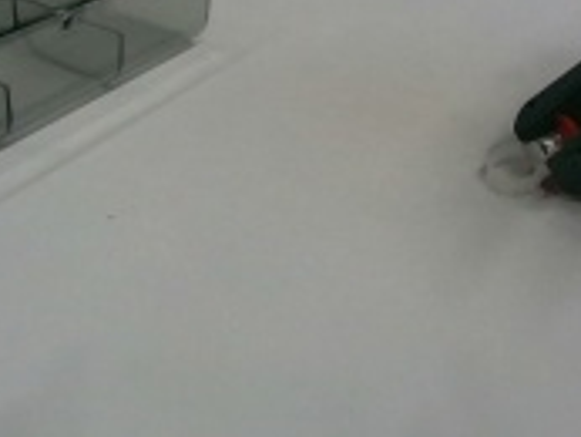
* **distance camera to the spot at (330, 327):** 8 inches.
* **the spot at (193, 146) vs the spot at (381, 300) nearer camera:** The spot at (381, 300).
* **the spot at (330, 169) depth:** 11 inches.
* **the spot at (300, 203) z distance from camera:** 10 inches.
